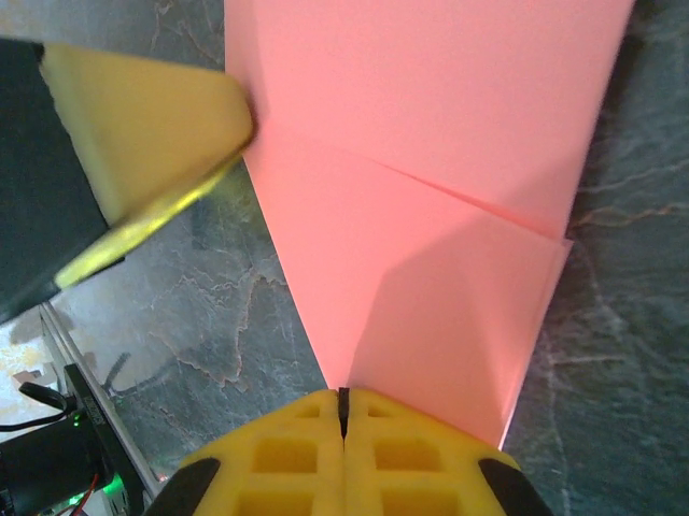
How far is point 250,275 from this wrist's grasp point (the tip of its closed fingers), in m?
0.05

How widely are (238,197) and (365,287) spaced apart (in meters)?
0.05

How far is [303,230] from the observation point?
9.8cm

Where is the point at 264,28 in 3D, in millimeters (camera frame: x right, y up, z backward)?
(-19, 51, -94)

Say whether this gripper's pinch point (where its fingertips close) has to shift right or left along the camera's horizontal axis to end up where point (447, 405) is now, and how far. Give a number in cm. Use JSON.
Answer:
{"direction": "right", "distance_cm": 1.7}

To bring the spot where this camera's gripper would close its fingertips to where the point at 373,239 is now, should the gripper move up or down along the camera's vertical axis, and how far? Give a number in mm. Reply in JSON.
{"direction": "up", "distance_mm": 38}

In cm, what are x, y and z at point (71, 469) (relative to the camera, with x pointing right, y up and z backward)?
(-21.7, -16.8, -32.5)

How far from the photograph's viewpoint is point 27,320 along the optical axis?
0.58 metres

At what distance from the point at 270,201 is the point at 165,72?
3.6cm

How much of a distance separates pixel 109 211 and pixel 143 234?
2.8 cm

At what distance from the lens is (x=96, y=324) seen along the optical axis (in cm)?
30.5

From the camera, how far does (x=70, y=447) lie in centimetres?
33.2

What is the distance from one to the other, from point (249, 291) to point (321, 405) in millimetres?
51

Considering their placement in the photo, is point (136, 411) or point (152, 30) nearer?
point (152, 30)

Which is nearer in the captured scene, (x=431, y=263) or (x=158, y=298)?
(x=431, y=263)

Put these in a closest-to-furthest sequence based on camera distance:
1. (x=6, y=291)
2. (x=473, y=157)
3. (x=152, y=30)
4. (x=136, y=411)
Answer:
(x=473, y=157) < (x=6, y=291) < (x=152, y=30) < (x=136, y=411)

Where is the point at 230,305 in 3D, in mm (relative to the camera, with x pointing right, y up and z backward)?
(-38, -16, -134)

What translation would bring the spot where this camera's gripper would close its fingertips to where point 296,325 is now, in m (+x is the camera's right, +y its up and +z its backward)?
(-0.014, 0.017, -0.015)

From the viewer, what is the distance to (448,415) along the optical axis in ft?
0.25

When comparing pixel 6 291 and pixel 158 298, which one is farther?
pixel 158 298

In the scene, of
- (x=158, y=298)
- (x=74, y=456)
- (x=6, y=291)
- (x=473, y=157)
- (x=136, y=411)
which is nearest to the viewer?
(x=473, y=157)

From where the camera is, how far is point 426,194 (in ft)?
0.23

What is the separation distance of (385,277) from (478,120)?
33mm

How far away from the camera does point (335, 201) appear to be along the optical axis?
0.09 metres

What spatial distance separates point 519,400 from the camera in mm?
65

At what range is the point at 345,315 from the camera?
92mm

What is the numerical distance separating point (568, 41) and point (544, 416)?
5.2 centimetres
